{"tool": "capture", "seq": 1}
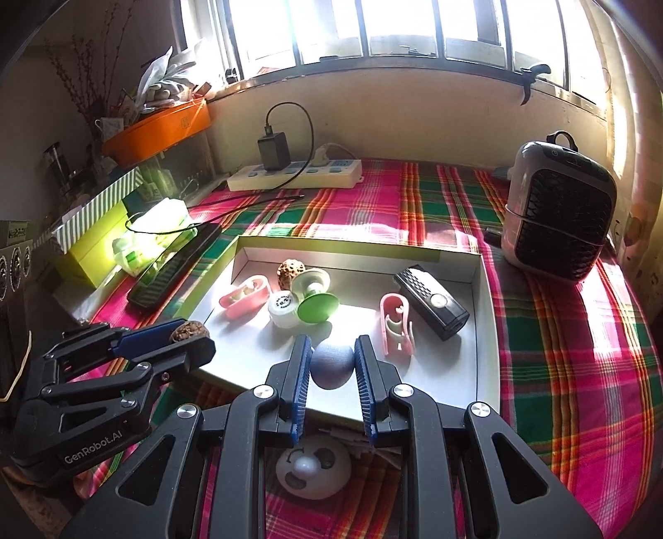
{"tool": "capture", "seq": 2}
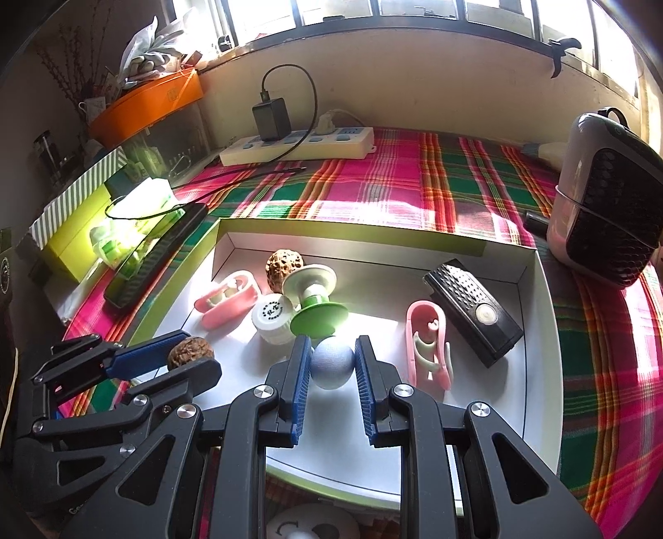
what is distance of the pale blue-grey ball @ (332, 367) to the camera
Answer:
Maybe 4.3in.
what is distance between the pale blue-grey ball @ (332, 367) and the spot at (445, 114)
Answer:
17.1in or so.
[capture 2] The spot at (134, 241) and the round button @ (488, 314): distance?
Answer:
Straight line: 14.5in.
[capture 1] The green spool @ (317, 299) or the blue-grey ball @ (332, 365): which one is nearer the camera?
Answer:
The blue-grey ball, by the look of it.
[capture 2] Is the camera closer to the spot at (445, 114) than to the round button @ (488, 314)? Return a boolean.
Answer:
false
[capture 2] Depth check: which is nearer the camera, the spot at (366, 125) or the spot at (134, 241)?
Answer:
The spot at (134, 241) is in front.
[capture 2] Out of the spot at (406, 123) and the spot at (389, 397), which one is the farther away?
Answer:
The spot at (406, 123) sits farther back.
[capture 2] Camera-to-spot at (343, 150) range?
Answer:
I'd estimate 12.1in.
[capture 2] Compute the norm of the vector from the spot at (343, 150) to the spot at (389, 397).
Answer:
Estimated: 12.3in.
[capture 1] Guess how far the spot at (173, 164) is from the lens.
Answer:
About 17.0in.
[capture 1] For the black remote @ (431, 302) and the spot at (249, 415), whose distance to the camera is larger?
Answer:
I think the black remote @ (431, 302).
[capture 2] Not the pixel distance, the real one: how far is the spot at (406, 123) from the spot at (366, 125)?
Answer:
My estimate is 2.9in.
